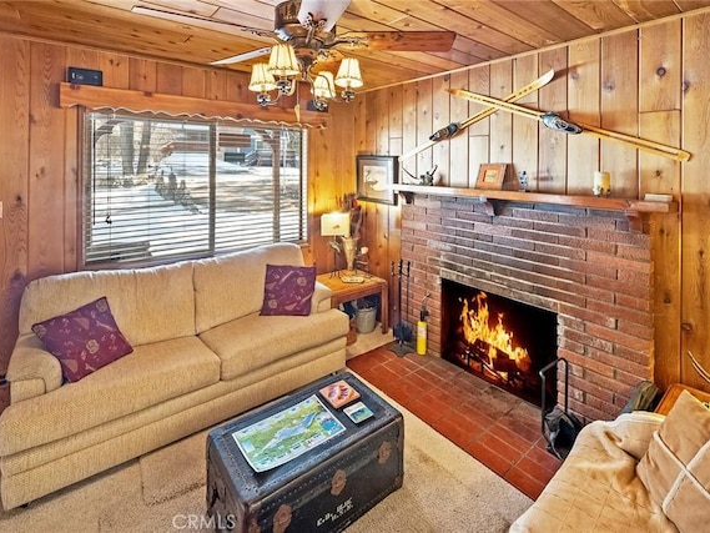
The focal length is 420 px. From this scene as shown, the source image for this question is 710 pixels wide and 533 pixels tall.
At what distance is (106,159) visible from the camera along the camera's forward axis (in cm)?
309

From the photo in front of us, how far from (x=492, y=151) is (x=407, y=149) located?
936 mm

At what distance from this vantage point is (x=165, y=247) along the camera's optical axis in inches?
136

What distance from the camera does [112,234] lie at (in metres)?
3.19

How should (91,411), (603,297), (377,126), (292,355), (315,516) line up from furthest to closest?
(377,126) → (292,355) → (603,297) → (91,411) → (315,516)

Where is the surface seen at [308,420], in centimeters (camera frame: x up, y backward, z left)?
(-77, -212, 23)

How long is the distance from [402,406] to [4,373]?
272 centimetres

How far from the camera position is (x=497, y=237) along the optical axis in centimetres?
319

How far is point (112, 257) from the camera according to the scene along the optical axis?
3203 mm

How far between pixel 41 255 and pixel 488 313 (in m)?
3.31

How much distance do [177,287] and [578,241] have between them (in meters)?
2.75

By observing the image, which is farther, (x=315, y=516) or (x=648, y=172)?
(x=648, y=172)

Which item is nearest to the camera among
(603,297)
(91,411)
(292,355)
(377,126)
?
(91,411)

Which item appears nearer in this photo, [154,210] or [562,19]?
[562,19]

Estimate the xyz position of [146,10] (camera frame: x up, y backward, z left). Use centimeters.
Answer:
(101, -166, 83)

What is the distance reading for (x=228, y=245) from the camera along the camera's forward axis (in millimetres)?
3837

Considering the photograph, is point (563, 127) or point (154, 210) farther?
point (154, 210)

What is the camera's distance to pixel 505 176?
10.2ft

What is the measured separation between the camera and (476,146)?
332cm

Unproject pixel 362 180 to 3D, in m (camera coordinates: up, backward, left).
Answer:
(0.91, -4.42, -0.08)

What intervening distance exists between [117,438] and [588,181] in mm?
3167

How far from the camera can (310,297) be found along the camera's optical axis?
3.38 metres

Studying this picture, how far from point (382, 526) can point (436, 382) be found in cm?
148
